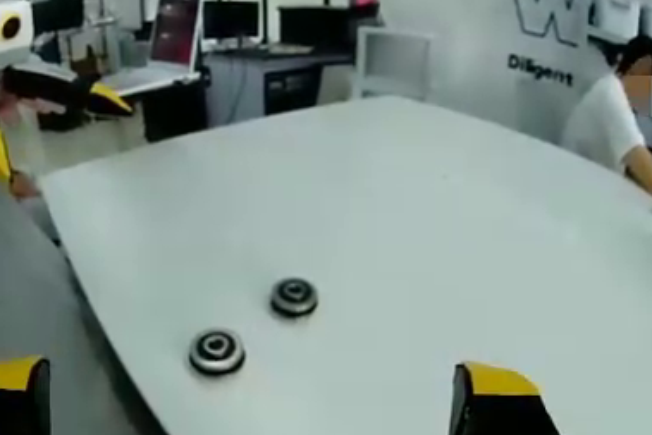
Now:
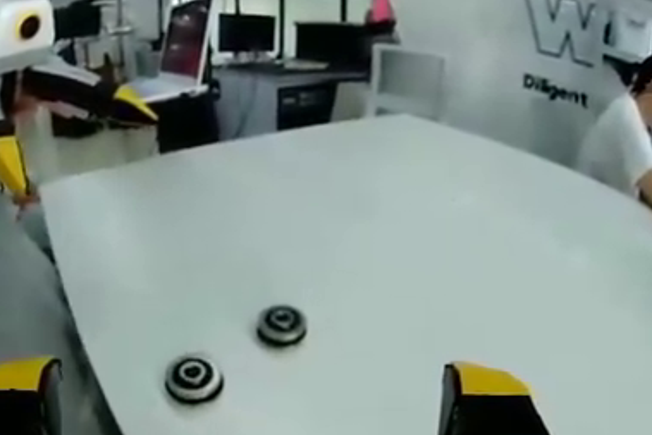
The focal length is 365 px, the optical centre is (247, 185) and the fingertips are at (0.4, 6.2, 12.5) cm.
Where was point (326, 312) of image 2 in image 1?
[333, 284]
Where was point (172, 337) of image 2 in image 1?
[190, 314]
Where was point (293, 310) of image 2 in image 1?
[304, 282]
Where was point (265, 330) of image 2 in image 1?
[279, 302]
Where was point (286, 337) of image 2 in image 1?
[299, 308]
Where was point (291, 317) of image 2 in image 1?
[303, 289]
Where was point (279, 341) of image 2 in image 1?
[292, 312]
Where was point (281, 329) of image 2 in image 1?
[294, 300]
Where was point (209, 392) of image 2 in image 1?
[232, 364]
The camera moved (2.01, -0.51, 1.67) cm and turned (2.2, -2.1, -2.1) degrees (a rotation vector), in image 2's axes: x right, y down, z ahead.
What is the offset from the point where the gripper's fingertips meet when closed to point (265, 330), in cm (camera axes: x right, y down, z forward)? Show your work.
Same point in image 1: (279, 302)
Lens distortion: small
Without the rotation = (279, 302) rotated by (-2.2, 2.1, 2.1) degrees = (288, 319)
Shift in x = 288 − 265 = 23 px
Pixels from centre = 288 − 247 = 41 px
Depth = (focal length × move right − pixels from centre × move ahead) / shift = (365 × 2.01 − 41 × 1.67) / 23 = (733.65 − 68.47) / 23 = 665.18 / 23 = 28.9 cm
Right of the camera ≈ 1.6 cm
Down from the camera ≈ 12.3 cm
From the fingertips = (right, down, depth) − fingertips = (1.6, 12.3, 28.9) − (0.4, 6.2, 12.5) = (1.2, 6.1, 16.4) cm
Would the fingertips close on that exact spot? no
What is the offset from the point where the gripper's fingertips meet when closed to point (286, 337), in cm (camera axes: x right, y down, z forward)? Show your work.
Same point in image 1: (299, 308)
Lens distortion: small
Without the rotation = (299, 308) rotated by (-2.2, 2.1, 2.1) degrees = (309, 327)
Shift in x = 309 − 286 = 23 px
Pixels from centre = 309 − 247 = 62 px
Depth = (focal length × move right − pixels from centre × move ahead) / shift = (365 × 2.01 − 62 × 1.67) / 23 = (733.65 − 103.54) / 23 = 630.11 / 23 = 27.4 cm
Right of the camera ≈ 3.1 cm
Down from the camera ≈ 12.3 cm
From the fingertips = (right, down, depth) − fingertips = (3.1, 12.3, 27.4) − (0.4, 6.2, 12.5) = (2.7, 6.1, 14.9) cm
Would the fingertips close on that exact spot? no
